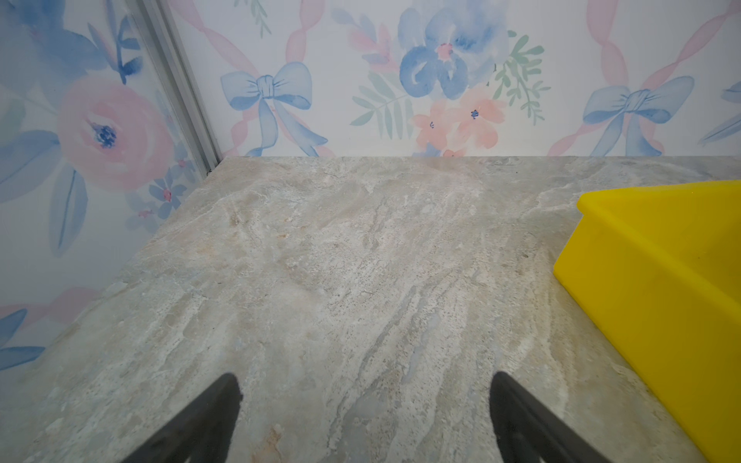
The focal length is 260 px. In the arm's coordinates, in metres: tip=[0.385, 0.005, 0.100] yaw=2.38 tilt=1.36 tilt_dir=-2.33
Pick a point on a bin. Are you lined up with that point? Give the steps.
Bin: at (661, 281)
Where the gripper would land, going straight down: (369, 460)
Offset right in the picture ≈ 0.180 m
Offset up in the picture ≈ 0.063 m
Picture right, in the arm's axes = (cos(yaw), sin(yaw)) = (cos(2.38), sin(2.38)) = (-0.724, 0.690)
Picture up, in the arm's axes = (-sin(yaw), cos(yaw)) = (-0.690, -0.724)
Move = offset right × picture right + offset up × picture up = 0.180 × (-0.724, 0.690) + 0.063 × (-0.690, -0.724) = (-0.174, 0.079) m
Target = tip + move = (0.385, 0.005) + (-0.174, 0.079) = (0.211, 0.084) m
Length of the move = √((-0.174)² + 0.079²) = 0.191 m
Lined up (within 0.02 m)? 0.191 ≥ 0.02, so no
